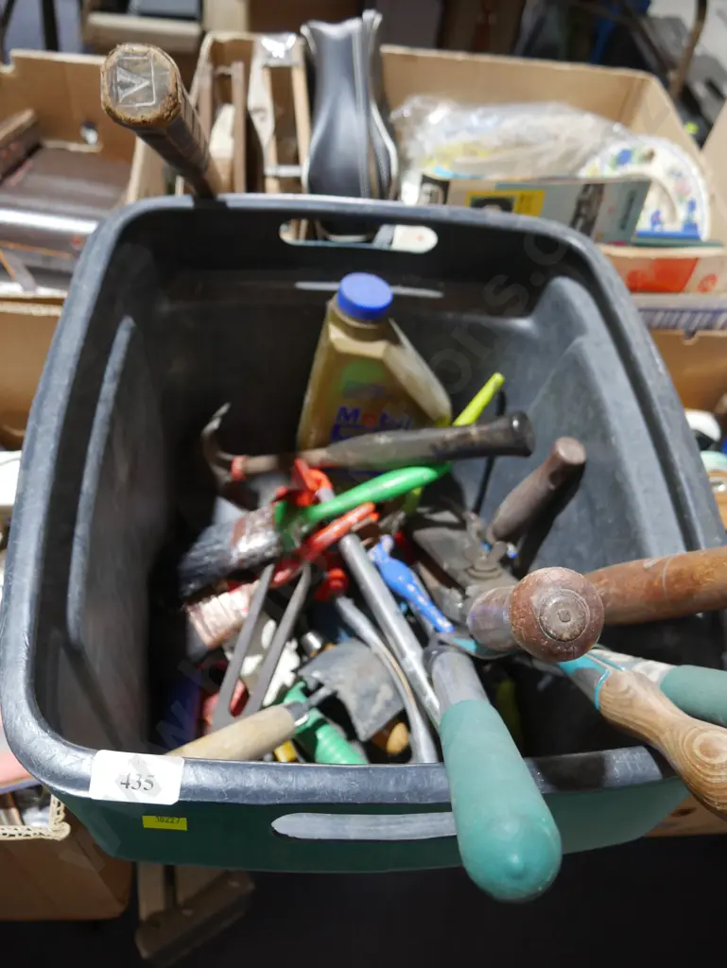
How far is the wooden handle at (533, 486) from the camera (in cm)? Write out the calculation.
Endpoints: (581, 443), (492, 542)
Real size: about 11.2 cm
Size in the image = sqrt((581 - 492)^2 + (542 - 443)^2) = 133 px
Focal length: about 780 px
Distance = focal length * real size / size in the image = 780 * 11.2 / 133 = 65.7 cm
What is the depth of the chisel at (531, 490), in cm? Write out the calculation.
Endpoints: (582, 444), (491, 543)
Real size: about 11.2 cm
Size in the image = sqrt((582 - 491)^2 + (543 - 444)^2) = 134 px
Distance = focal length * real size / size in the image = 780 * 11.2 / 134 = 65.2 cm
